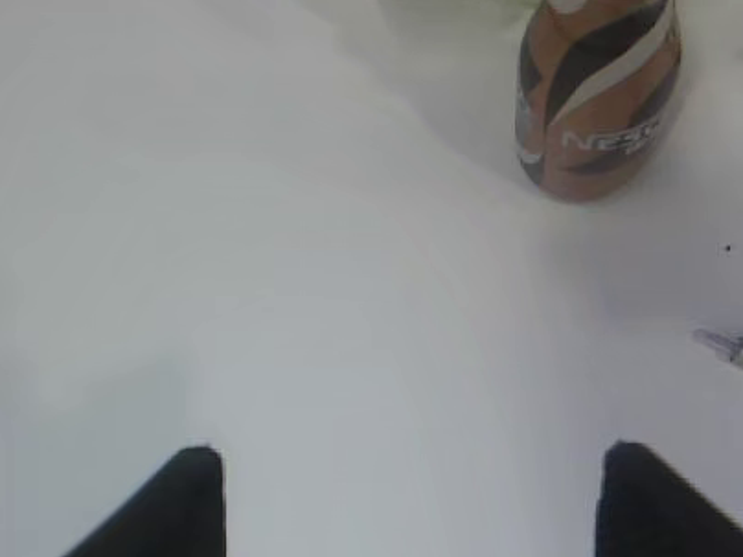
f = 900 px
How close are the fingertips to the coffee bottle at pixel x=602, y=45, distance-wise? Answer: 20.1 centimeters
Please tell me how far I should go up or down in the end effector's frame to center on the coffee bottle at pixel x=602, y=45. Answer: up 3.7 centimeters
